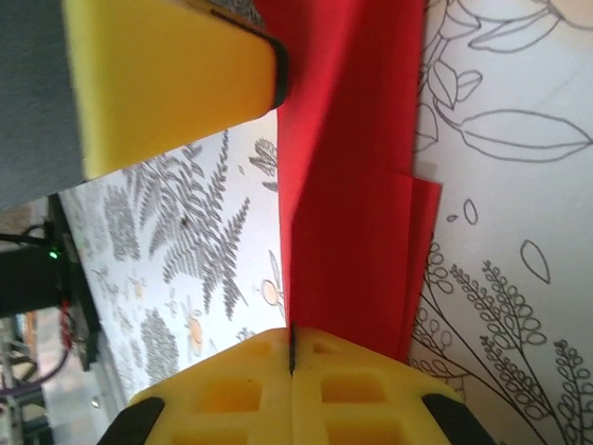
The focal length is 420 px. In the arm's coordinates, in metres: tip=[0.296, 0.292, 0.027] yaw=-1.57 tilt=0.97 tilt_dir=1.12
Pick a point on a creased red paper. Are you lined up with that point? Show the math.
Creased red paper: pixel (353, 148)
Where the gripper would land if lowered straight down: (347, 327)
Offset right in the picture ≈ 0.009 m
Offset up in the picture ≈ 0.044 m
Picture right, in the arm's axes = (cos(yaw), sin(yaw)) = (cos(-1.57), sin(-1.57)) = (0.001, -1.000)
Picture up, in the arm's axes = (-sin(yaw), cos(yaw)) = (1.000, 0.001)
Move = offset right * picture right + offset up * picture up = 0.009 * (0.001, -1.000) + 0.044 * (1.000, 0.001) = (0.044, -0.009) m
Goal = tip + move = (0.296, 0.292) + (0.044, -0.009) = (0.340, 0.283) m
Length of the move = sqrt(0.044^2 + (-0.009)^2) = 0.045 m
Lined up (within 0.02 m)? 0.045 >= 0.02, so no
